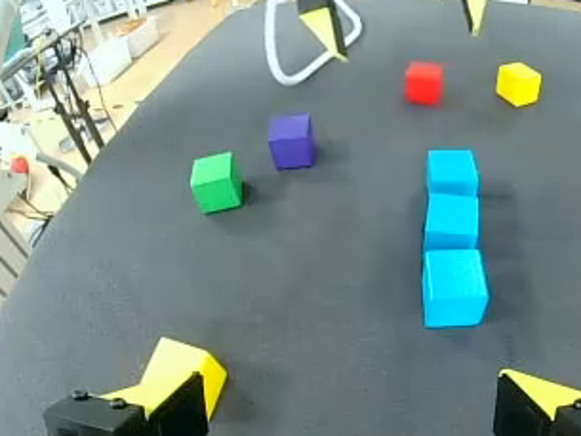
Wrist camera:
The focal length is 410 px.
Question: Quick one: the spot at (440, 0) nearer the lens than the spot at (421, 238)? Yes or no?
Answer: no

Question: What distance is the spot at (303, 297) from the camera at?
Answer: 231 mm

Question: How far does the spot at (530, 157) lie from the point of view of this shot?
Answer: 276 mm

Question: how far away is the spot at (244, 313) from the camera in this shot
Answer: 233 mm

Question: How far does the camera sit from the spot at (479, 155)?
Answer: 287 mm

